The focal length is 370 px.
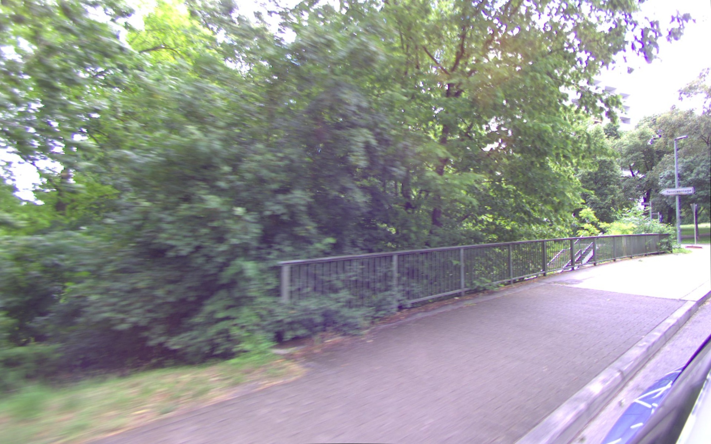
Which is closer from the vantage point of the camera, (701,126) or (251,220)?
(251,220)

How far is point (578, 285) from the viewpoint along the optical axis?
26.9 ft

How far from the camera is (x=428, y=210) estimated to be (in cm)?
963

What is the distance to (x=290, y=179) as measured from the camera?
5.26 metres

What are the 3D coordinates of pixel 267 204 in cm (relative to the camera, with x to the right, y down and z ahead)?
(-108, -17, 479)

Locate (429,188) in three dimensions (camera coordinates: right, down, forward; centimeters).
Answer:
(131, -48, 616)

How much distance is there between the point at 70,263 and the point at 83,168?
185cm

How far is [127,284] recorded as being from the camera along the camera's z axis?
5125mm

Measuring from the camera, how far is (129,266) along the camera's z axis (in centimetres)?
561

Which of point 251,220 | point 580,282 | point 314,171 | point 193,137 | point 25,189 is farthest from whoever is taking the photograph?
point 25,189

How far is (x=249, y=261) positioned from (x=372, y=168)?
2.30 m

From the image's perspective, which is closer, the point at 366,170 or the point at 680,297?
the point at 366,170

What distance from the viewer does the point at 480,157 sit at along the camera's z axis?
780 cm

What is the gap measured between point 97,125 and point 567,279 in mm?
15540

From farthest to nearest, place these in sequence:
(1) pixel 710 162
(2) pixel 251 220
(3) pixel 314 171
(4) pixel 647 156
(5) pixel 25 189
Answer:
(4) pixel 647 156 > (1) pixel 710 162 > (5) pixel 25 189 > (3) pixel 314 171 > (2) pixel 251 220

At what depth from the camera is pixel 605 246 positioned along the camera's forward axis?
13.0 m

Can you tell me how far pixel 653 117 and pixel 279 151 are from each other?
2312 inches

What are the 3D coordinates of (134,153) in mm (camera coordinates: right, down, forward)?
(-2829, -806, 4819)

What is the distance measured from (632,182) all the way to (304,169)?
49242 millimetres

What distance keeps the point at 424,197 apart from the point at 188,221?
5034 mm

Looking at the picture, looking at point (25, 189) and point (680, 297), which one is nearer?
point (680, 297)

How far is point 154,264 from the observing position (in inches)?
223

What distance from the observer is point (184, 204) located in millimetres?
4717
